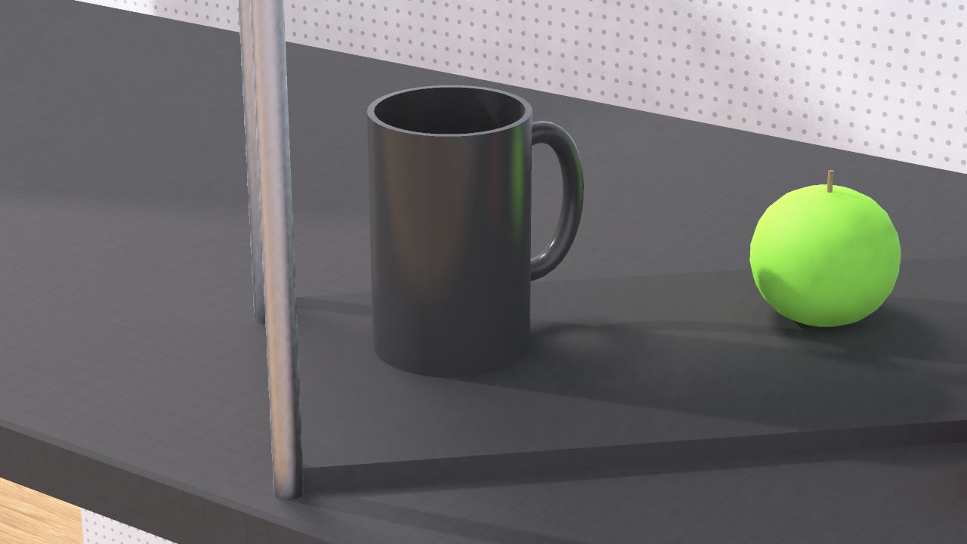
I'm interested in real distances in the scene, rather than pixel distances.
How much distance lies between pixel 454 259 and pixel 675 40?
25.00 inches

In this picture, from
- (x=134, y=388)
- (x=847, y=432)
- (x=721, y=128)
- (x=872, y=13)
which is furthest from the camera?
(x=872, y=13)

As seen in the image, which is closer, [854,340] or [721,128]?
[854,340]

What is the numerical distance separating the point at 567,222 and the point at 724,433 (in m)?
0.143

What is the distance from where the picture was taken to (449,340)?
2.814 feet

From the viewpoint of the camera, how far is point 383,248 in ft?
2.812

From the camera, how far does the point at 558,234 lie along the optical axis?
35.87 inches

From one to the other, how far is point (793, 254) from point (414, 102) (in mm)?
184

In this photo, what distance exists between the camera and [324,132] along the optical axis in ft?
3.962

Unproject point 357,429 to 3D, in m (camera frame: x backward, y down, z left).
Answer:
(-0.819, 0.066, 0.052)

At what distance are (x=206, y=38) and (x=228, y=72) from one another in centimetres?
8.8

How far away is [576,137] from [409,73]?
17.1 cm

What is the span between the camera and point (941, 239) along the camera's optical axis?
3.423ft

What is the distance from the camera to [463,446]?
80.5cm

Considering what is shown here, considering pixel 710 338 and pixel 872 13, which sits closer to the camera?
pixel 710 338

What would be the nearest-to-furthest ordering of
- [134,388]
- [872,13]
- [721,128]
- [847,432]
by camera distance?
[847,432] < [134,388] < [721,128] < [872,13]

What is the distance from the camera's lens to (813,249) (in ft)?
2.883

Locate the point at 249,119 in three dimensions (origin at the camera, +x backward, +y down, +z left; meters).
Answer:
(-0.905, -0.070, 0.108)

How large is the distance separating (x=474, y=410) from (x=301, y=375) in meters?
0.084

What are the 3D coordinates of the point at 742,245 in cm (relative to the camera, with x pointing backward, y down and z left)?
(-103.6, -1.4, -13.6)

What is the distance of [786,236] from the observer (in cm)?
88.6

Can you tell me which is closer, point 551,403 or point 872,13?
point 551,403

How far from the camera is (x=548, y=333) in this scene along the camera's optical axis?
908 millimetres
